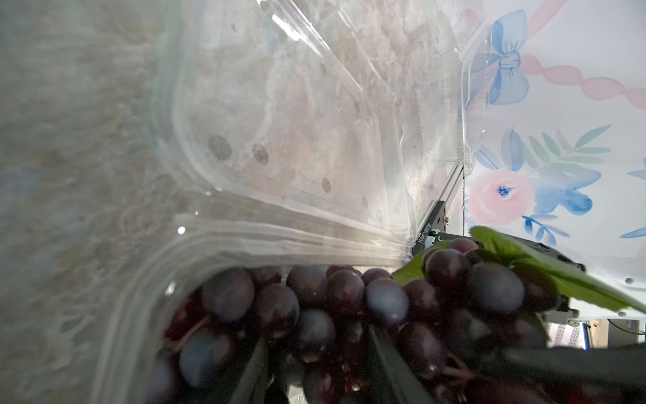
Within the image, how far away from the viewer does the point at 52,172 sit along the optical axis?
0.220ft

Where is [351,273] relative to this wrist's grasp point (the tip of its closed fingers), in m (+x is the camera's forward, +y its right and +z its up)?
(0.003, 0.014, 0.023)

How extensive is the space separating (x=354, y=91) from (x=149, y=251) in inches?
6.48

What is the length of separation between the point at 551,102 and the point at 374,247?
1.496 ft

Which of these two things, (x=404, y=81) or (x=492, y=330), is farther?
(x=404, y=81)

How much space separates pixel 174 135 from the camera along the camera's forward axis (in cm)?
9.0

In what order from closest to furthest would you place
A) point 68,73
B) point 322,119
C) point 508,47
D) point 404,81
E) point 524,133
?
1. point 68,73
2. point 322,119
3. point 404,81
4. point 508,47
5. point 524,133

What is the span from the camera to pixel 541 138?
1.434 ft

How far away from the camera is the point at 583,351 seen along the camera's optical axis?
74mm

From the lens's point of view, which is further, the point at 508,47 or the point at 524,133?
the point at 524,133

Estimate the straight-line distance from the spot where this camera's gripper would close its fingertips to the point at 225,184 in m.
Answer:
0.075

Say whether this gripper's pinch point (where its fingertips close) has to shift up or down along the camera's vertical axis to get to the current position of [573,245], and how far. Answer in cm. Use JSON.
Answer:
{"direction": "down", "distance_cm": 3.0}

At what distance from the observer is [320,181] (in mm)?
158

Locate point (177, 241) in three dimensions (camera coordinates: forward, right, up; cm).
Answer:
(9.4, -5.9, -1.4)

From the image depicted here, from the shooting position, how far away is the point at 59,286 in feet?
0.230

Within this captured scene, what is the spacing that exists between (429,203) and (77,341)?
0.386 meters

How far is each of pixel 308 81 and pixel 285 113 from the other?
0.028 meters

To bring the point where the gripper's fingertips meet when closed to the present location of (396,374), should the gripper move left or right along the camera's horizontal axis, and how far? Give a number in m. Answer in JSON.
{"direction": "right", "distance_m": 0.023}

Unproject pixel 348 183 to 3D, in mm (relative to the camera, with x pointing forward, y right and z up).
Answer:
(184, 25, 17)

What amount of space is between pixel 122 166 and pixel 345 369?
0.349 ft

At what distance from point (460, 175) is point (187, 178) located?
57.0cm

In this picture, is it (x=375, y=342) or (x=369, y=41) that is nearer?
(x=375, y=342)

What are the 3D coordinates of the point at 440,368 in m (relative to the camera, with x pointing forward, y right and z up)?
(0.078, 0.043, -0.053)

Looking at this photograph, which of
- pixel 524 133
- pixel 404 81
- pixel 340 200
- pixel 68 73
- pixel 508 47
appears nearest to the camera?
pixel 68 73

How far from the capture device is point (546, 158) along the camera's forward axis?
1.465 feet

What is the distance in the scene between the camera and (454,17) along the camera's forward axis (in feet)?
1.197

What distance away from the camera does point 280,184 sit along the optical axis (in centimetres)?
13.1
